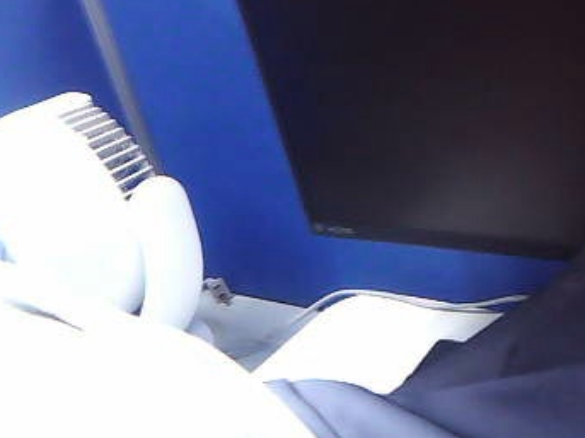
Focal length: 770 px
Measured in 3D, the distance from the surface at (469, 132) to the surface at (570, 2) is 0.089 m.
Measured in 3D, the distance from the surface at (497, 268) to the surface at (208, 116) is 0.412 m.
Measured in 3D, the distance from the surface at (176, 62) to the surface at (186, 288) is 0.363 m.
The range from the camera to the surface at (457, 7) is 0.395 m.
The surface at (570, 2) sits 0.359 m from the camera.
Looking through the camera, the surface at (176, 62) is about 0.920 m away.
Between the surface at (469, 132) and the surface at (497, 268), the greater distance from the camera belongs to the surface at (497, 268).
